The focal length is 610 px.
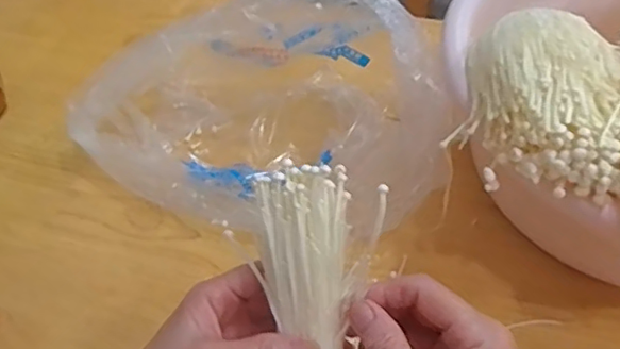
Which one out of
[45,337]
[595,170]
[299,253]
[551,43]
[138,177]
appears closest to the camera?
[299,253]

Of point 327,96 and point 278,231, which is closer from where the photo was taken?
point 278,231

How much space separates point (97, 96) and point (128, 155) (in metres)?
0.058

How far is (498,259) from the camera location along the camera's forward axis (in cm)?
48.9

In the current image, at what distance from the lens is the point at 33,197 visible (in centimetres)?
51.9

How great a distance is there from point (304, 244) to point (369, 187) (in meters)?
0.172

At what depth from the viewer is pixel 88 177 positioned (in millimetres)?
540

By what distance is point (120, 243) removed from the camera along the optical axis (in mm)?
489

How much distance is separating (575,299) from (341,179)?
0.243 meters

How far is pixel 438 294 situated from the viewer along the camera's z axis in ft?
0.995

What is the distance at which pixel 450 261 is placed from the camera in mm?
488

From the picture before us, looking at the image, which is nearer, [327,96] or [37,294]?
[37,294]

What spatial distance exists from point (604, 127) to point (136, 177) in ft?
1.177

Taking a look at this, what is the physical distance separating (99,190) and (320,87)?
219 millimetres

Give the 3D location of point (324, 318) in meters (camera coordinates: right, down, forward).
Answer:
(0.007, 0.076, 0.317)

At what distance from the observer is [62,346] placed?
0.420 m

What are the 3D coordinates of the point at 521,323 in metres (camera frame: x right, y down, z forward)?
(0.152, 0.109, 0.456)

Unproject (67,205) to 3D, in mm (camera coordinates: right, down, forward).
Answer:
(-214, 27, 515)

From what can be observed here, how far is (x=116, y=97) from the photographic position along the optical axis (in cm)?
52.9

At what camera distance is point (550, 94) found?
0.359 m

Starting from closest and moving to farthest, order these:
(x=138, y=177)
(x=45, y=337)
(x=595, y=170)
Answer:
(x=595, y=170), (x=45, y=337), (x=138, y=177)

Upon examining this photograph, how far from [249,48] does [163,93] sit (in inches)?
4.94

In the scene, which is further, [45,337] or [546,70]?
[45,337]
